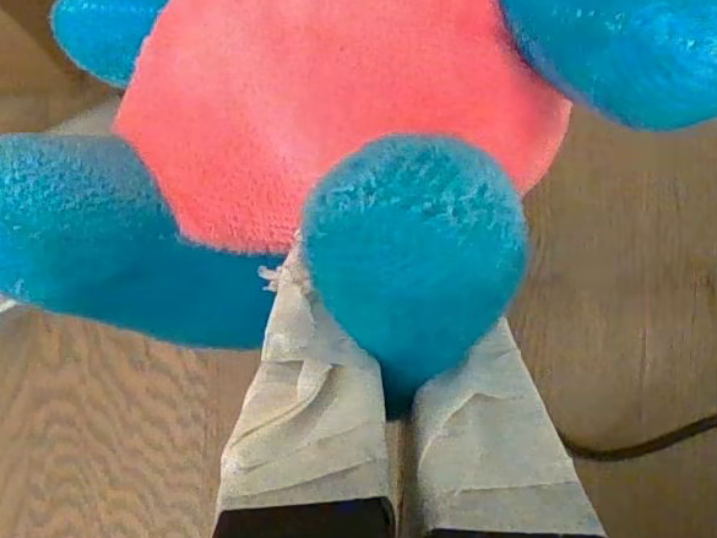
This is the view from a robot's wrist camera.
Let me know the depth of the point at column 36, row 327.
The camera is 23.2 in from the point at column 36, row 327.

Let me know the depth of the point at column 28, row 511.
The camera is 22.8 in from the point at column 28, row 511.

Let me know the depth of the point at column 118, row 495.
The camera is 23.0 in from the point at column 118, row 495.

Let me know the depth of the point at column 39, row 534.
The camera is 22.8 in from the point at column 39, row 534.

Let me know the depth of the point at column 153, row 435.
The camera is 23.2 in from the point at column 153, row 435.

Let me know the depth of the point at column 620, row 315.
The camera is 24.7 in from the point at column 620, row 315.

